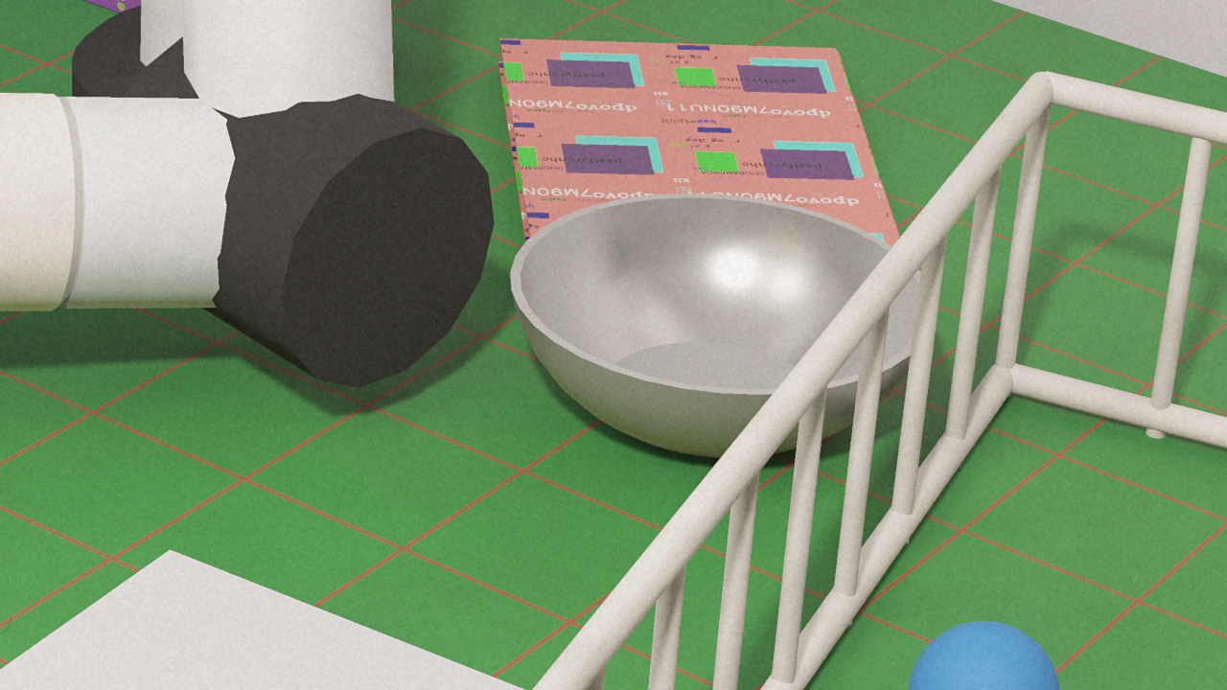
Operator: Assess if the point at 756,134 is at a larger distance from the camera than the point at 152,202. (yes/no)
Robot: Yes.
Operator: Is the point at 439,55 or is the point at 164,160 the farther one from the camera?
Robot: The point at 439,55 is further away.
Operator: How far does the camera sit from the bowl @ 698,311?
Robot: I'd estimate 48.4 inches.
Operator: How far are the point at 960,678 and the bowl @ 698,311 from each other?
Robot: I get 9.6 inches.
Operator: Give the depth of the point at 342,637 relative to the camera.
Robot: Its depth is about 40.4 inches.
